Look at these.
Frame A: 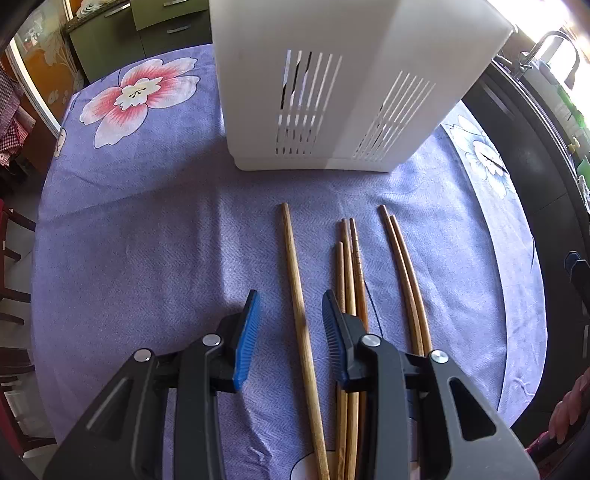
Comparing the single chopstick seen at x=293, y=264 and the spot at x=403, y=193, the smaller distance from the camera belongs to the single chopstick seen at x=293, y=264.
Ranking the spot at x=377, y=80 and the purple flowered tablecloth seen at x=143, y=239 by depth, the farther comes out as the purple flowered tablecloth seen at x=143, y=239.
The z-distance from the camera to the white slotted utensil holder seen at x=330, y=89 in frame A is 91mm.
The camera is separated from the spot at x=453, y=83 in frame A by 78mm.
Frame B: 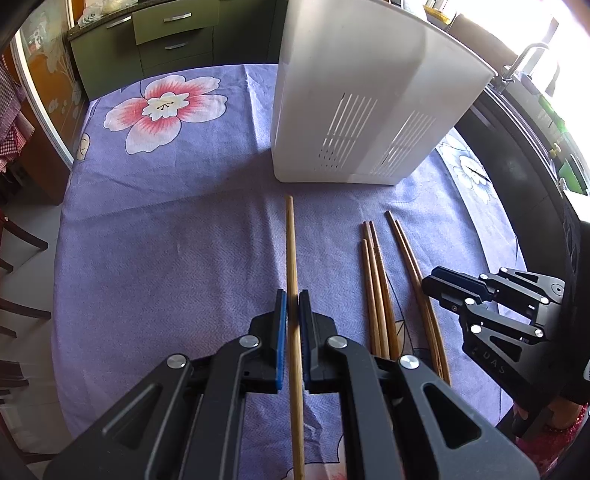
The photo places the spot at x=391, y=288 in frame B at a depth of 173mm.
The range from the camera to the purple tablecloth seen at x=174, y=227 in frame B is 159mm.
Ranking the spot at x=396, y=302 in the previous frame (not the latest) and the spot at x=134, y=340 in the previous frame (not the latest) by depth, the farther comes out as the spot at x=396, y=302 in the previous frame (not the latest).
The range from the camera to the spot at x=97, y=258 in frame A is 121mm.
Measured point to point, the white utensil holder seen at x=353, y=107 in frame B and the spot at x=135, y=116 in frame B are 254mm apart.
